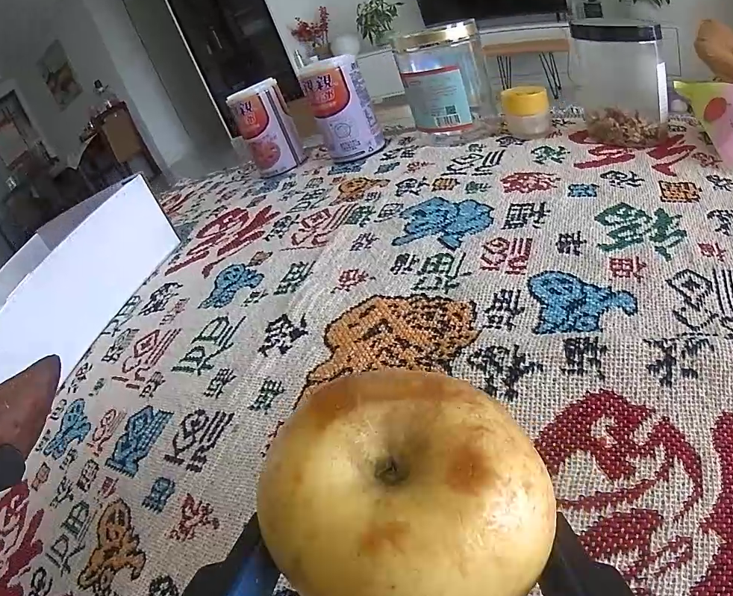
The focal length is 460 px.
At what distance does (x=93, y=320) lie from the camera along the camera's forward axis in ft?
1.318

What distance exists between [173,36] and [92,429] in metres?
4.645

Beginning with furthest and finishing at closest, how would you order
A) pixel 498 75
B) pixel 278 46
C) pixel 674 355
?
pixel 278 46
pixel 498 75
pixel 674 355

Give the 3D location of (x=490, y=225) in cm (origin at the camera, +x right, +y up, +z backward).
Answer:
(8.4, 5.2, -30.7)

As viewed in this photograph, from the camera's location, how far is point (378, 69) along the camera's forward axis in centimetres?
272.4

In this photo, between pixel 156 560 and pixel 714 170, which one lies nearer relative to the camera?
pixel 156 560

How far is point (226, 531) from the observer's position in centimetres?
18.1

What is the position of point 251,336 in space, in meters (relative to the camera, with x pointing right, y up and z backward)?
(-0.075, -0.023, -0.296)

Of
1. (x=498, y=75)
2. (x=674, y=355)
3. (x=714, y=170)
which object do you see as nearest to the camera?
(x=674, y=355)

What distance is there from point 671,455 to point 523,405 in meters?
0.067

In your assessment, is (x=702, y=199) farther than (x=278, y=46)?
No

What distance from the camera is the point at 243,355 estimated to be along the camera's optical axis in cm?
28.2

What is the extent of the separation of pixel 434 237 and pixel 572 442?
0.184 meters

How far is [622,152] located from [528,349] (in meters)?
0.265

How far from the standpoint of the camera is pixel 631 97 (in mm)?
334

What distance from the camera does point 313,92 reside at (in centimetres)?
45.8

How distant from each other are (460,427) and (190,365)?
10.16 inches

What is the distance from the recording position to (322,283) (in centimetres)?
31.4

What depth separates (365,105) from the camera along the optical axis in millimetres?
475

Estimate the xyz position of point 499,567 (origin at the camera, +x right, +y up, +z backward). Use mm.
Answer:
(23, -46, -68)

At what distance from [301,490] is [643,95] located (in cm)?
41.6

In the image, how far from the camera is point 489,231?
0.991ft
